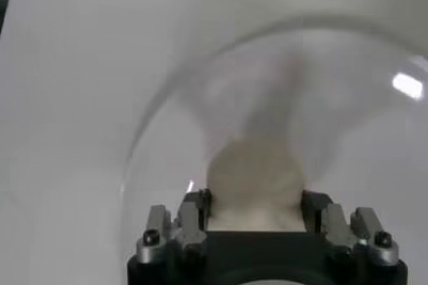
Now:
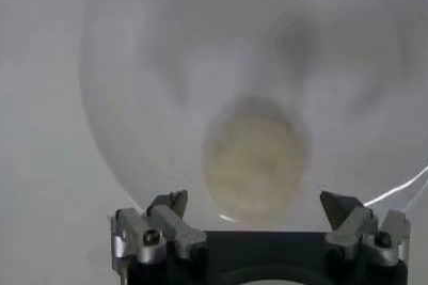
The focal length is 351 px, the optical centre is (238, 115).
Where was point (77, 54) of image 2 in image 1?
[116, 209]
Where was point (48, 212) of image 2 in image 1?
out of view
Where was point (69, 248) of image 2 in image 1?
out of view
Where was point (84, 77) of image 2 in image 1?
[124, 236]
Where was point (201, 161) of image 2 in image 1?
out of view
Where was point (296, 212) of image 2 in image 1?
out of view
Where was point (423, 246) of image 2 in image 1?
out of view
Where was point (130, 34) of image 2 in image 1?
[171, 194]
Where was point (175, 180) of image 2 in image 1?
out of view
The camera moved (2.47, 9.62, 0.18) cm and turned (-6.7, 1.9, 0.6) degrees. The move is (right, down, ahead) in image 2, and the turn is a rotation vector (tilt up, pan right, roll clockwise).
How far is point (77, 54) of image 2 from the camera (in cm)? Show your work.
Match in image 1: (116, 209)
Lens distortion: small
With the camera's turn undone = (116, 209) rotated by (6.7, -1.9, -0.6) degrees = (107, 168)
Parallax in y = 168 - 54 = 114 px
Pixels from centre = 168 - 115 = 53 px
Depth = (focal length * move down - pixels from centre * move ahead) / parallax = (351 * 9.62 - 53 * 0.18) / 114 = (3376.62 - 9.54) / 114 = 3367.08 / 114 = 29.5 cm
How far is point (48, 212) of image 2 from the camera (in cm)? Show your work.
Match in image 1: out of view, so can't triangulate
Estimated depth ~ 30.0 cm
